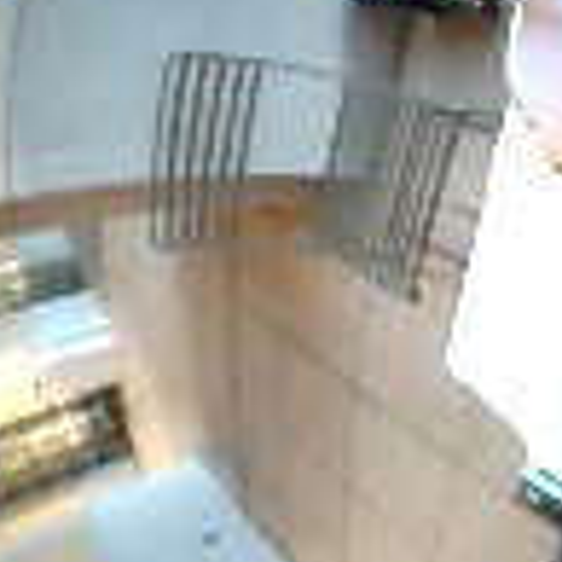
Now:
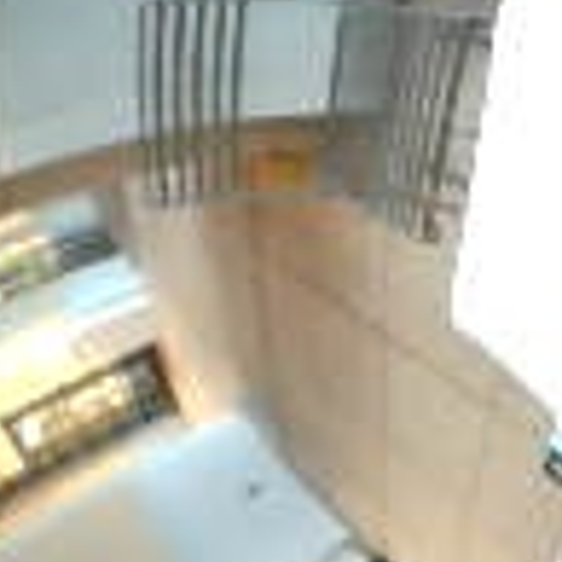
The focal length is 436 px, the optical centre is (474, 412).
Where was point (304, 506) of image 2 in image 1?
[261, 557]
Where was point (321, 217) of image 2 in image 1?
[301, 273]
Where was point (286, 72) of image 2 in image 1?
[288, 133]
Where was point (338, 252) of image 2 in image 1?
[317, 308]
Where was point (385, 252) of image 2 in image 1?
[364, 310]
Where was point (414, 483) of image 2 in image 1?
[377, 534]
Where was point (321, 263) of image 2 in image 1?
[297, 315]
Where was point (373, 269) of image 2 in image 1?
[351, 326]
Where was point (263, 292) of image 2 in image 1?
[235, 340]
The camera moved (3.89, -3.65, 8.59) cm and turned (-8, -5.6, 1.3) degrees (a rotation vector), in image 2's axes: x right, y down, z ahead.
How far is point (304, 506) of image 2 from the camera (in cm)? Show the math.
In image 1: (261, 557)
Lens distortion: too large to triangulate
Depth by eye: about 342.8 cm
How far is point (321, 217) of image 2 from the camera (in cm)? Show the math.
In image 1: (301, 273)
Lens distortion: too large to triangulate
Depth by eye: about 183.4 cm
